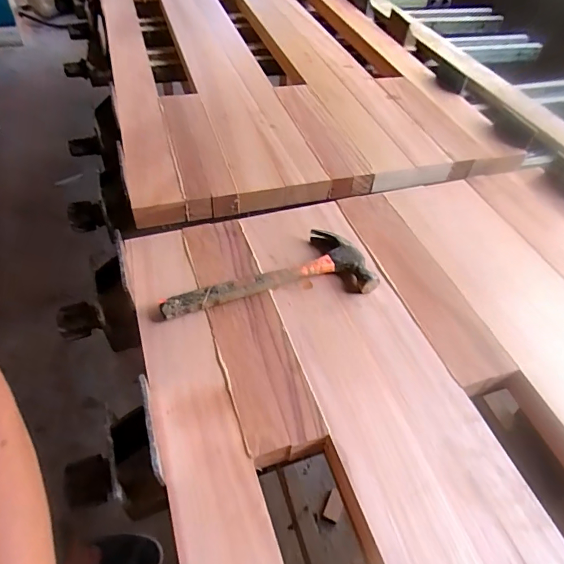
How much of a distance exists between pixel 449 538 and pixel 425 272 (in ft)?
1.20

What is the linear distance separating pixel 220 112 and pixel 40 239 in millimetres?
1401

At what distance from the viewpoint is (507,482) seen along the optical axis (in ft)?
1.47

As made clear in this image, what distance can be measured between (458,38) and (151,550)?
1.76 meters

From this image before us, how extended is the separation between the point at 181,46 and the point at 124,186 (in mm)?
917

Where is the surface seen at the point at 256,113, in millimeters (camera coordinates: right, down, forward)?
(-59, -397, 1011)

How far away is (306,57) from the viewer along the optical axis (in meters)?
1.27

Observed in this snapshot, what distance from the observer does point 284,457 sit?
0.49 m

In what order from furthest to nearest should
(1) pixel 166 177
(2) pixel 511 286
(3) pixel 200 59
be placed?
(3) pixel 200 59
(1) pixel 166 177
(2) pixel 511 286

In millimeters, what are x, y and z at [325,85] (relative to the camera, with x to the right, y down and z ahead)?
(113, -515, 1121)

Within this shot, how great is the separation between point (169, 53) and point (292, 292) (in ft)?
3.80

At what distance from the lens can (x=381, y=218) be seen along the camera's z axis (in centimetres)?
72.9

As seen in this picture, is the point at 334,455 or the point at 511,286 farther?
the point at 511,286

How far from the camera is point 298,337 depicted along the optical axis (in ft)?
1.86

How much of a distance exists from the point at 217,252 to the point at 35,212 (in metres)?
1.91

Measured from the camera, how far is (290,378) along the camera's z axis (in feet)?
1.72

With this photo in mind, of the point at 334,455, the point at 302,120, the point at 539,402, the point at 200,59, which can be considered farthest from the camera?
the point at 200,59

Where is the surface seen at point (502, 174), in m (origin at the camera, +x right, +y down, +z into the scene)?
(0.421, -0.204, 0.815)

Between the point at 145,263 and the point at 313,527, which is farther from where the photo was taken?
the point at 313,527

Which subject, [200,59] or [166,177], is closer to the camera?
[166,177]

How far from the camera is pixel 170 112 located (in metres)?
1.01

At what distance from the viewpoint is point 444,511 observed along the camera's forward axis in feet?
1.42

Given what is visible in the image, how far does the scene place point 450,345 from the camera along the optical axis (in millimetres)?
569
